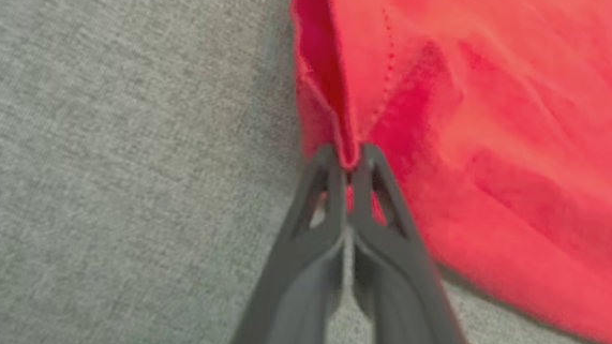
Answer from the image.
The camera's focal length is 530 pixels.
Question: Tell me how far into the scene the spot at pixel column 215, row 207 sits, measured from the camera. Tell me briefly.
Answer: I'd say 11.5 centimetres.

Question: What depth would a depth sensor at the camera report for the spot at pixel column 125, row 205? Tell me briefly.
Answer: I'd say 10.9 centimetres.

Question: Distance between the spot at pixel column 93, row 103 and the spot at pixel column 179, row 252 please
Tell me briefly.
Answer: Somewhere around 3.5 centimetres.

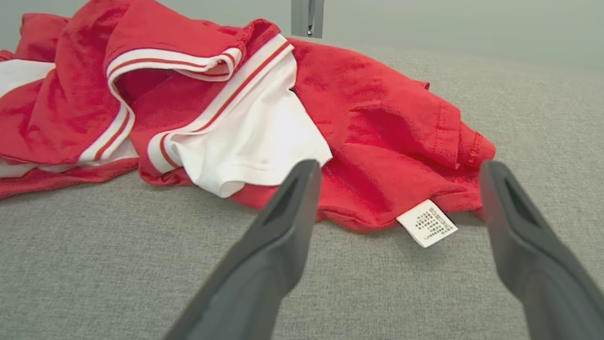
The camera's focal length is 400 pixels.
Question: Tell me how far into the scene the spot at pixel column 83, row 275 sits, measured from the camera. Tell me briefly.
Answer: I'd say 24.8 centimetres.

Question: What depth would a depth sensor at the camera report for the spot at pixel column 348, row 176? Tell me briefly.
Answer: I'd say 27.1 centimetres.

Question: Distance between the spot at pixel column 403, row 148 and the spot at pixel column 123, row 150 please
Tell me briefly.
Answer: Somewhere around 19.1 centimetres.

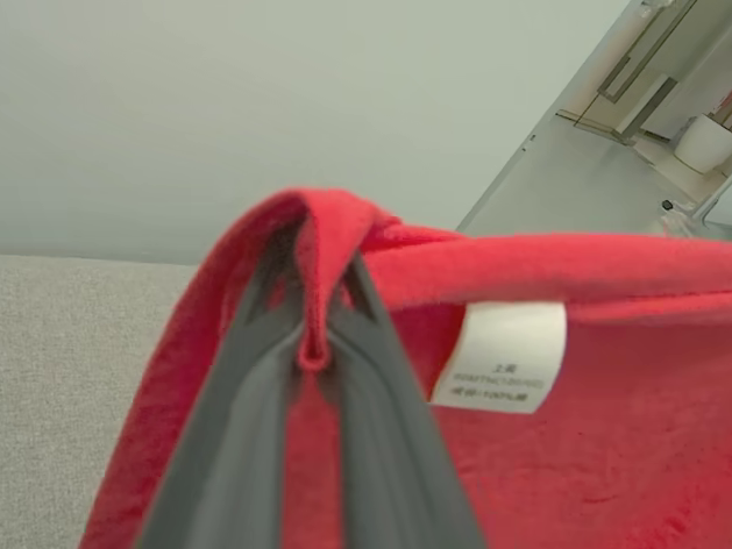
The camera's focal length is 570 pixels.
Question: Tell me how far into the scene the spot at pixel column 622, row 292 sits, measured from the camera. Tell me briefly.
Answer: I'd say 15.6 centimetres.

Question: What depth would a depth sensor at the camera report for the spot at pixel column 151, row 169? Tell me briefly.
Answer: I'd say 69.1 centimetres.

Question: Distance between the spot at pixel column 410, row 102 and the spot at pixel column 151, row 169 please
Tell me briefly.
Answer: Somewhere around 37.8 centimetres.

